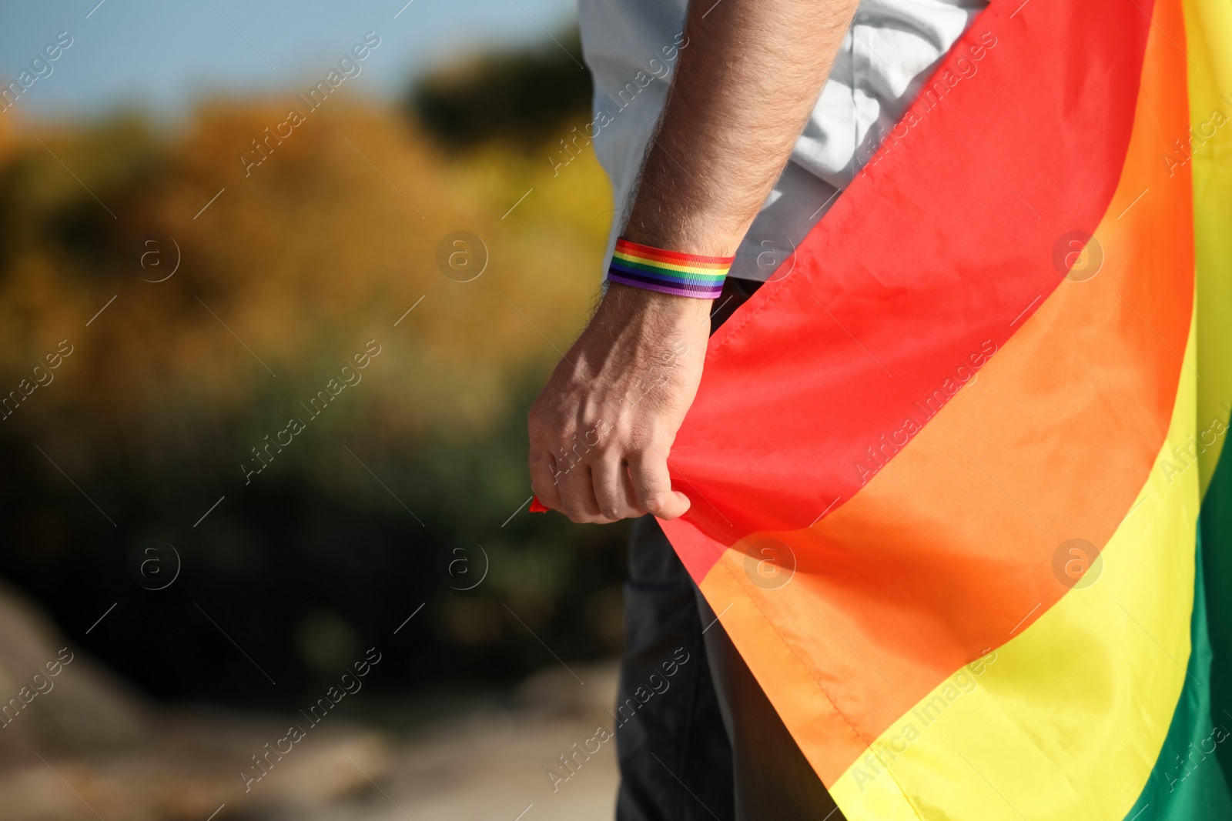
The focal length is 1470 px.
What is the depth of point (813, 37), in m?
0.749
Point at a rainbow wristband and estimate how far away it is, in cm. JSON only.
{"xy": [668, 270], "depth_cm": 76.8}
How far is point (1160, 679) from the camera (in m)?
0.838
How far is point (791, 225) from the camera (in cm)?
83.9
